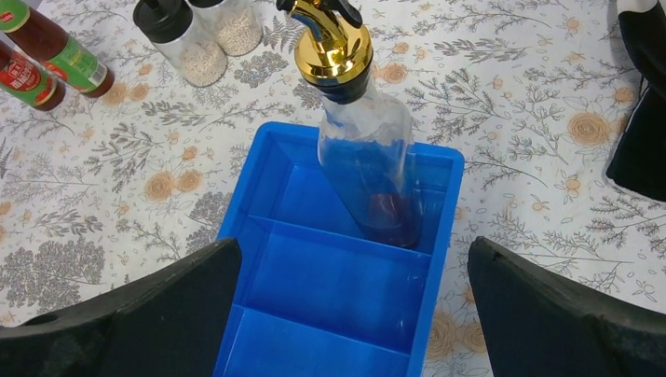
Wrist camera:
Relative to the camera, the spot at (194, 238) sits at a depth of 0.469 metres.
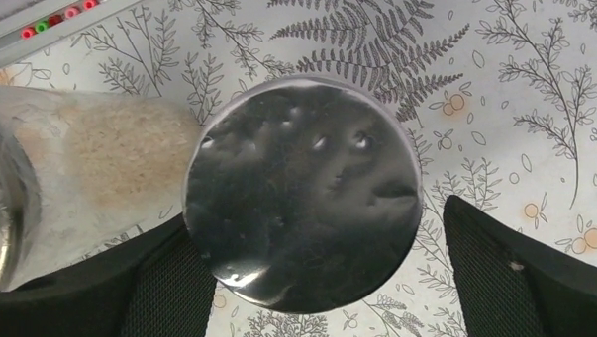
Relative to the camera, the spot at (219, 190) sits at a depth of 0.104 metres.
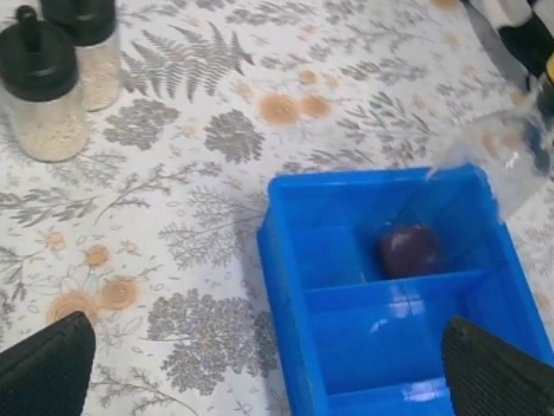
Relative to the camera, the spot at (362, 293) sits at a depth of 0.487 metres.
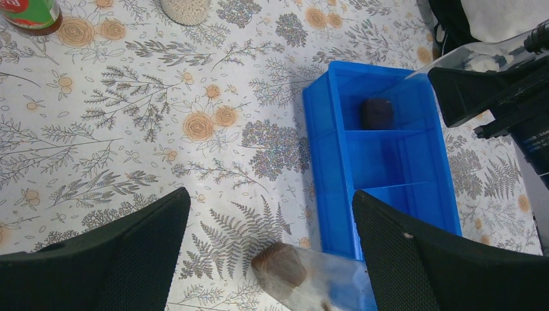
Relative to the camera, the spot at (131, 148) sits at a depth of 0.334 metres.
